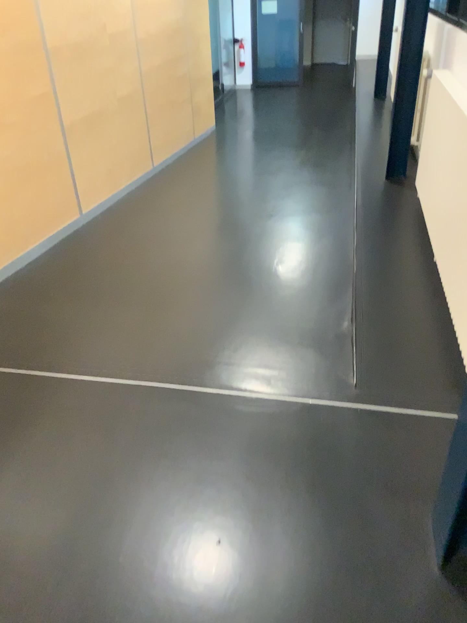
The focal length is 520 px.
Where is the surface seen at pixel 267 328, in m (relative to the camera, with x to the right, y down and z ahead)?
(0.17, 0.11, 2.49)

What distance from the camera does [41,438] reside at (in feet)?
6.22

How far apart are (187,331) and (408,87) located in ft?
8.35

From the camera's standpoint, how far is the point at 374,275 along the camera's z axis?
9.32 ft

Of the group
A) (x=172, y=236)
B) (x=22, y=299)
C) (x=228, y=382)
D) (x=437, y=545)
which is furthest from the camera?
(x=172, y=236)

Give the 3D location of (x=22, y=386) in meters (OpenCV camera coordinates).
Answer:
(-0.88, 0.34, 2.16)

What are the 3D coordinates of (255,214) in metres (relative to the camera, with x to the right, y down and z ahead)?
(0.18, -0.71, 4.04)

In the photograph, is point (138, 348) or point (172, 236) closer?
point (138, 348)

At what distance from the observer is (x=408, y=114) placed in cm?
382

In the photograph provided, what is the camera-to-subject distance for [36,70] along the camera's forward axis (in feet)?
10.6

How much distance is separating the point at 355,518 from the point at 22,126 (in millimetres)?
2868

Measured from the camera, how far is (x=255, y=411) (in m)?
1.96

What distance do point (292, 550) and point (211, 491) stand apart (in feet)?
1.03

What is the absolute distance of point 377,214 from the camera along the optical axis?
3.57 m

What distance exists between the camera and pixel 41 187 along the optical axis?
3389mm

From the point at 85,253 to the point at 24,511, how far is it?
2101 millimetres

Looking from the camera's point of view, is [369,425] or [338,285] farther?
[338,285]

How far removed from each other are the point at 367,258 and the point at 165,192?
232cm

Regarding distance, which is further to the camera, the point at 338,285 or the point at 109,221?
the point at 109,221

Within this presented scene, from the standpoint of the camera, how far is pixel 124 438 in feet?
6.15

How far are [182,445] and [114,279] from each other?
4.84 ft

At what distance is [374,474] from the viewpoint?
169 centimetres

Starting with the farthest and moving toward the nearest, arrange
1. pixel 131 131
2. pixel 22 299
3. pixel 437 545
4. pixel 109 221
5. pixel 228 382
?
pixel 131 131 → pixel 109 221 → pixel 22 299 → pixel 228 382 → pixel 437 545
